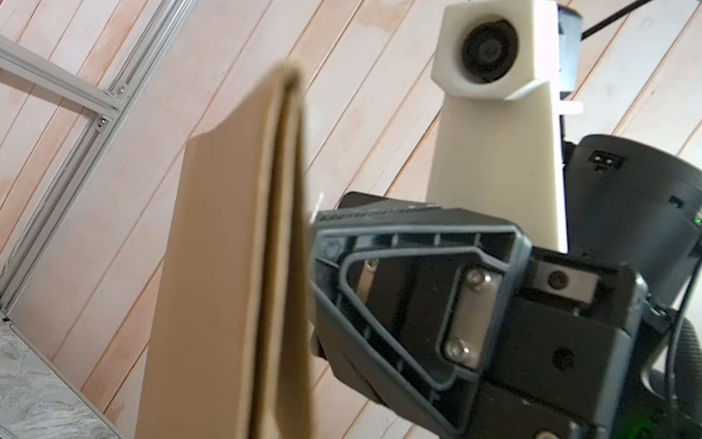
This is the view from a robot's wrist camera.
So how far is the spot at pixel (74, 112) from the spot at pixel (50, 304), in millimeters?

Around 311 millimeters, point to point.

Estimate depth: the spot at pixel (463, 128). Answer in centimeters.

20.7 centimeters.

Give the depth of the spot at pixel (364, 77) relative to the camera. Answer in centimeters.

Roughly 81.2 centimeters.

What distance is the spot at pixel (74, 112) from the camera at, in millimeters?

Depth: 728 millimeters.

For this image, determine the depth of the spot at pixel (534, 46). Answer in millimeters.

Its depth is about 184 millimeters.

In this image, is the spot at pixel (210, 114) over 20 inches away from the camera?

yes

